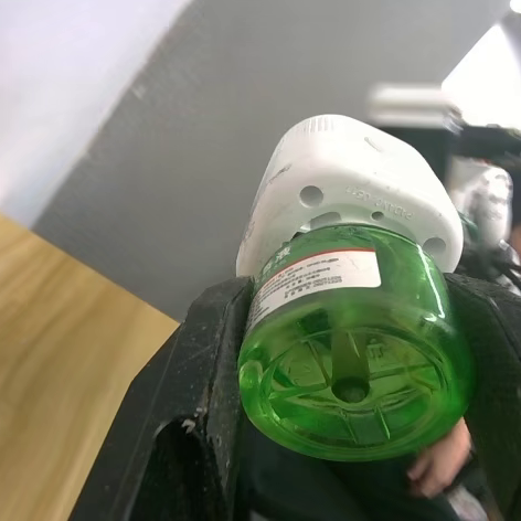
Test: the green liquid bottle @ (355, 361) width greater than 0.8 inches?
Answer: Yes
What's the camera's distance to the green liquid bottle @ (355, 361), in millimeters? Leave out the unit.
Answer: 75
